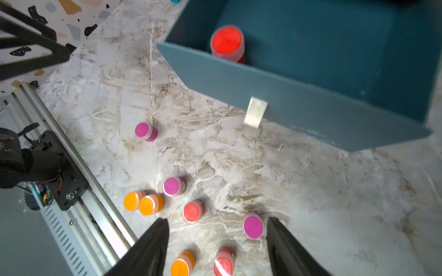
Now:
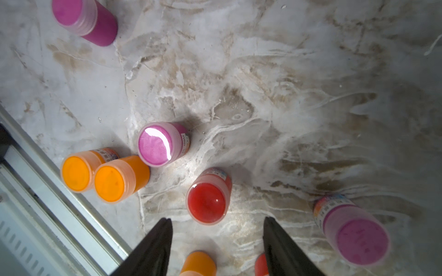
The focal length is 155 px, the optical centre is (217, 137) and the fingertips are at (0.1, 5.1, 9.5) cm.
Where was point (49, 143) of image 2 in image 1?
[110, 188]
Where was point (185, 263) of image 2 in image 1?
[178, 257]
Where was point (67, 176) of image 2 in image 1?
[126, 202]
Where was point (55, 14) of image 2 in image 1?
[136, 133]
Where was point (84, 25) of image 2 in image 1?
[147, 136]
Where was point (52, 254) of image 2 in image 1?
[96, 260]
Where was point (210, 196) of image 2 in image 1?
[194, 215]
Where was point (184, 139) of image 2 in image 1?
[183, 184]
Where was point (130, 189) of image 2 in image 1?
[155, 210]
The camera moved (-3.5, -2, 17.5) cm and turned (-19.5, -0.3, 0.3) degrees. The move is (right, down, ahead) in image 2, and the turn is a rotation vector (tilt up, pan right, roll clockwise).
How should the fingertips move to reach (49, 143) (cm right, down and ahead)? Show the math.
In image 1: (110, 188)
Lens distortion: small
Corrected for the turn = (110, 188) rotated by (19.5, 0.3, -0.3) degrees = (117, 134)
Shift in x = 117 − 49 = 68 px
Pixels from centre = 117 − 217 = -100 px
Depth = (focal length × move right − pixels from centre × move ahead) ÷ shift = (155 × (-3.5) − (-100) × 17.5) ÷ 68 = (-542.5 − (-1750)) ÷ 68 = 1207.5 ÷ 68 = 17.8 cm
Right of the camera = (x − centre x) × depth ÷ focal length = (49 − 217) × 17.8 ÷ 155 = -19.3 cm
Down from the camera = (y − centre y) × depth ÷ focal length = (143 − 137) × 17.8 ÷ 155 = 0.7 cm
Offset = (right, down, depth) − fingertips = (-19.3, 0.7, 17.8) − (0.1, 5.1, 9.5) = (-19.4, -4.4, 8.3) cm
If I closed now, would that point be between the fingertips? no
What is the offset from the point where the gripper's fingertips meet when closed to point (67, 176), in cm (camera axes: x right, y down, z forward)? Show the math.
In image 1: (126, 202)
Lens distortion: small
Corrected for the turn = (126, 202) rotated by (19.5, 0.3, -0.3) degrees = (134, 146)
Shift in x = 134 − 67 = 67 px
Pixels from centre = 134 − 217 = -83 px
Depth = (focal length × move right − pixels from centre × move ahead) ÷ shift = (155 × (-3.5) − (-83) × 17.5) ÷ 67 = (-542.5 − (-1452.5)) ÷ 67 = 910 ÷ 67 = 13.6 cm
Right of the camera ≈ -13.2 cm
Down from the camera ≈ 3.2 cm
Offset = (right, down, depth) − fingertips = (-13.2, 3.2, 13.6) − (0.1, 5.1, 9.5) = (-13.3, -1.9, 4.1) cm
If I closed now, would that point be between the fingertips? no
